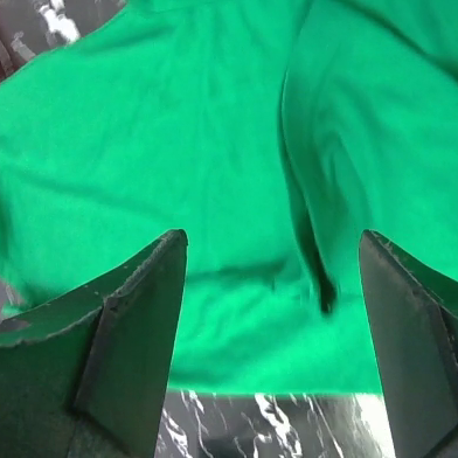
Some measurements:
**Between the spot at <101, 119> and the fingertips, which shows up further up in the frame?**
the spot at <101, 119>

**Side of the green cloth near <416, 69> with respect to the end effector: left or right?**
right

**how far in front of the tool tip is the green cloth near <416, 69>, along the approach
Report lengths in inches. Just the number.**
4.0

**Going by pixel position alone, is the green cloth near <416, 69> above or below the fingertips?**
above

